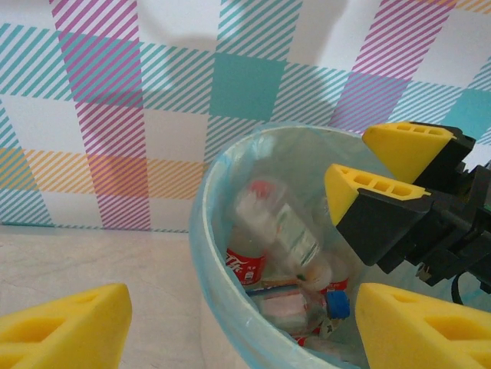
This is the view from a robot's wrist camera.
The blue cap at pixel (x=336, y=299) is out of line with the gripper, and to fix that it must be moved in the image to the left.
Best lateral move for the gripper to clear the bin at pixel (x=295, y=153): left.
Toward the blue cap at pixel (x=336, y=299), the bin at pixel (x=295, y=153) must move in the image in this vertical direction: down.
